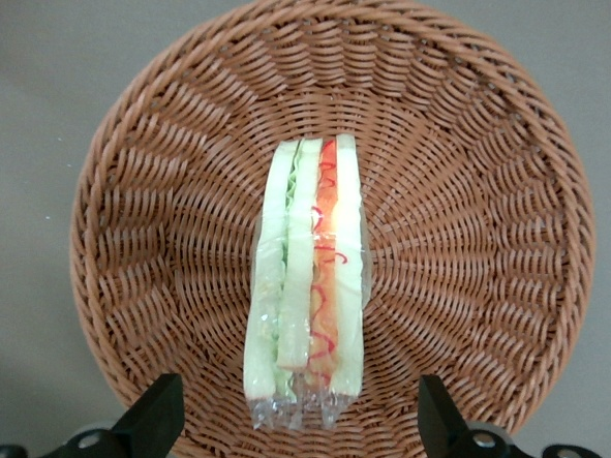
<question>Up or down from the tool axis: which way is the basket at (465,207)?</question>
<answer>up</answer>
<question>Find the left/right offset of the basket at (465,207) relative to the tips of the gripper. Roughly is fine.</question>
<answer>right: 10 cm</answer>
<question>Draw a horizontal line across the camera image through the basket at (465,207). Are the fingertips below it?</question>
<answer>yes</answer>
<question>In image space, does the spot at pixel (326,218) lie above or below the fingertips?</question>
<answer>above</answer>
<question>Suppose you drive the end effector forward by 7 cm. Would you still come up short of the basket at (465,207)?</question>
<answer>yes</answer>
